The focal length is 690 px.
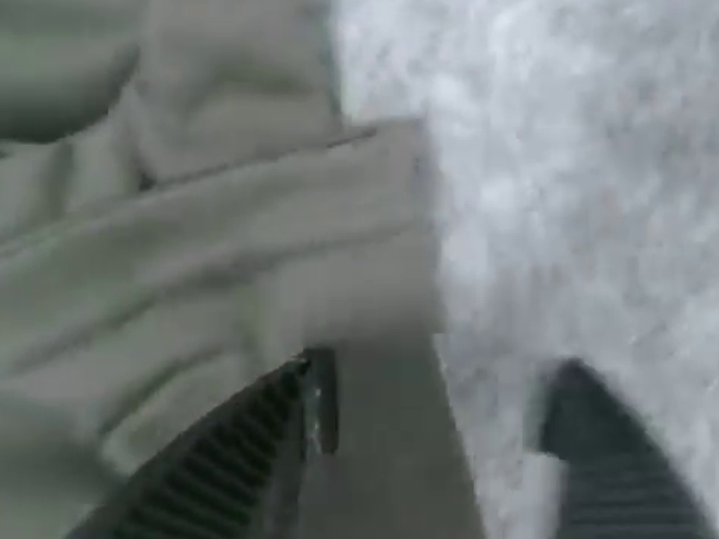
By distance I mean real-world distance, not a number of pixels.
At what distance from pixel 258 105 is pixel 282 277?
0.033m

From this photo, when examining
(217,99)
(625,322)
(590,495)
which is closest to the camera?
(590,495)

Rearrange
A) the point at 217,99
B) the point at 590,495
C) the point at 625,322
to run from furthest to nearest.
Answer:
the point at 625,322 > the point at 217,99 > the point at 590,495

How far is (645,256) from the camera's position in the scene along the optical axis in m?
0.157

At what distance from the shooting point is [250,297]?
13.5 centimetres

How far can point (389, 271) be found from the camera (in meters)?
0.135

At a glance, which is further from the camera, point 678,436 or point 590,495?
point 678,436

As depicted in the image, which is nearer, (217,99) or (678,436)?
(217,99)

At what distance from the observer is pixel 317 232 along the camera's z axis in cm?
13.1

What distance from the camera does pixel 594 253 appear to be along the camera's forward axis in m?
0.153

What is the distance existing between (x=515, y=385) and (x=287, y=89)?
3.34 inches

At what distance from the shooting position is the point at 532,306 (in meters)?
0.154

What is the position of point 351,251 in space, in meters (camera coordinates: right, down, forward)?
(-0.002, -0.003, 0.133)

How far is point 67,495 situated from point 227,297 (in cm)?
4.9

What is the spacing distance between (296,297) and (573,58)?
0.239 feet

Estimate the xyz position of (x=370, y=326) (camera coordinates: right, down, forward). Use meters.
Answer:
(0.002, 0.011, 0.138)

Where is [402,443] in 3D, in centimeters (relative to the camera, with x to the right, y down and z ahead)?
(0.9, 3.7, 14.6)

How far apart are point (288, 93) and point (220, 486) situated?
0.228 ft

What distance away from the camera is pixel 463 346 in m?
0.154

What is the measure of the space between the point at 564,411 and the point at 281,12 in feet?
0.274

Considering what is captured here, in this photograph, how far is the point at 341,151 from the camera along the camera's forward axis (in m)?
0.127

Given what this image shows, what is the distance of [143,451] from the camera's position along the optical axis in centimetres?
13.7
